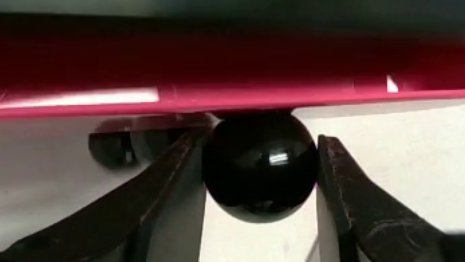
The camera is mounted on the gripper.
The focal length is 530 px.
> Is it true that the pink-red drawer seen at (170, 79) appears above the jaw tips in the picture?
Yes.
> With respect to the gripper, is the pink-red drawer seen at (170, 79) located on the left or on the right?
For the pink-red drawer seen at (170, 79), it's left.
